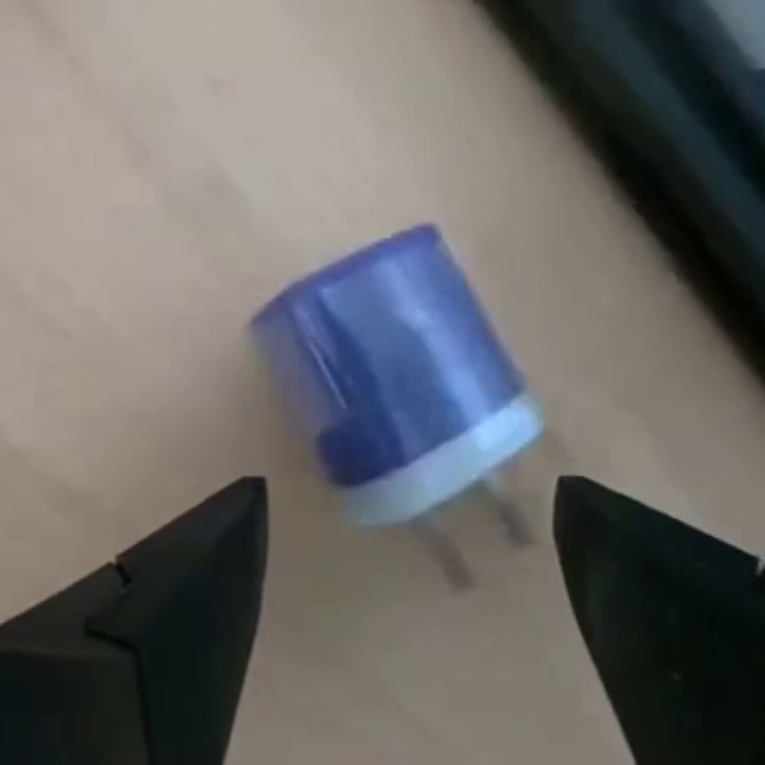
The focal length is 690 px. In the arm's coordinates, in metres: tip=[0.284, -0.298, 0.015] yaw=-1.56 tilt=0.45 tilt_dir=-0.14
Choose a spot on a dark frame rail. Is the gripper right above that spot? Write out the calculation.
Dark frame rail: at (681, 202)
Where the gripper would land: (413, 498)
Gap right in the picture ≈ 0.048 m
Gap up in the picture ≈ 0.050 m
Picture right, in the arm's axes = (cos(yaw), sin(yaw)) = (cos(-1.56), sin(-1.56)) = (0.011, -1.000)
Picture up, in the arm's axes = (-sin(yaw), cos(yaw)) = (1.000, 0.011)
Move = gap right × picture right + gap up × picture up = 0.048 × (0.011, -1.000) + 0.050 × (1.000, 0.011) = (0.051, -0.047) m
Target = tip + move = (0.284, -0.298) + (0.051, -0.047) = (0.335, -0.345) m
Distance to move = √(0.051² + (-0.047)²) = 0.069 m
Lined up (within 0.02 m)? 0.069 ≥ 0.02, so no
